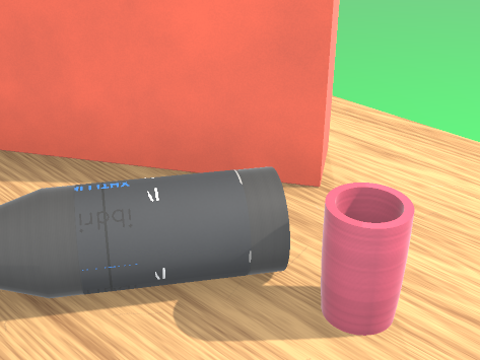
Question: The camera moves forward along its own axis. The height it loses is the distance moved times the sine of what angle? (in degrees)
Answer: ~30 deg

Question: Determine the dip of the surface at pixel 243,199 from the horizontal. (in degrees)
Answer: ~32 deg

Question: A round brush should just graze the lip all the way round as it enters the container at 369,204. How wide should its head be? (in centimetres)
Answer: ~2.3 cm

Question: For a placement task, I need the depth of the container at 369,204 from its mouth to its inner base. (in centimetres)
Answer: ~4.4 cm

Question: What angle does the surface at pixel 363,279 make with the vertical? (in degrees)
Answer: ~1 deg

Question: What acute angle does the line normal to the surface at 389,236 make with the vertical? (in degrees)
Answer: ~90 deg

